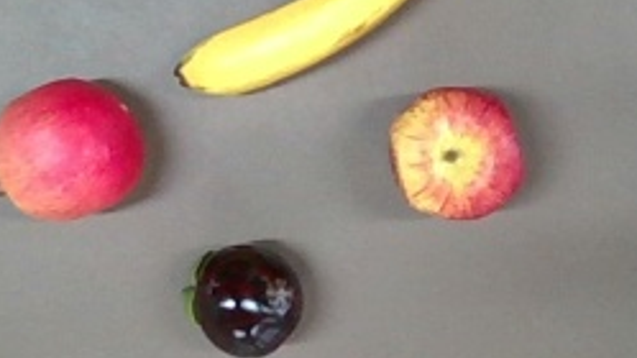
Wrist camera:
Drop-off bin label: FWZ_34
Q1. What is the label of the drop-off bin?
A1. The drop-off bin label is FWZ_34.

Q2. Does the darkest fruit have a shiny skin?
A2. Yes, it's shiny.

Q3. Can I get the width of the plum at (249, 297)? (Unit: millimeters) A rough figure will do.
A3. 60 millimeters

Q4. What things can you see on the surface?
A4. There is a banana, two reddish fruits that look like apples, and a dark round fruit with a bit of green on it.

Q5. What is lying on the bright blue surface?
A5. The surface is grey, not bright blue, and several pieces of fruit are lying on it.

